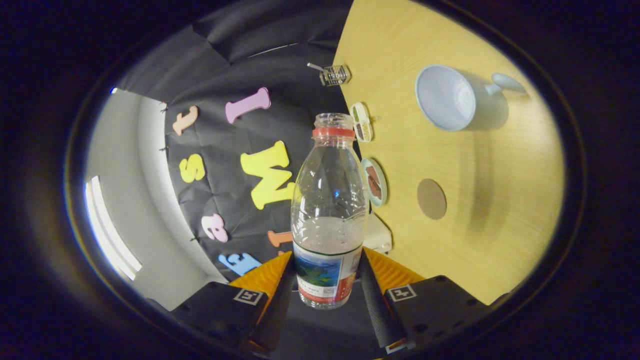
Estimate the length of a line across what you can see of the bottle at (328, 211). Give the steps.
Real size ≈ 5.3 cm
Edges: (291, 207), (365, 215)
Size in the image = √((365 − 291)² + (215 − 207)²) = 74 px
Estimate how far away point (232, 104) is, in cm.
76.4
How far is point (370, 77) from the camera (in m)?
0.380
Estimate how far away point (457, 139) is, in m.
0.208
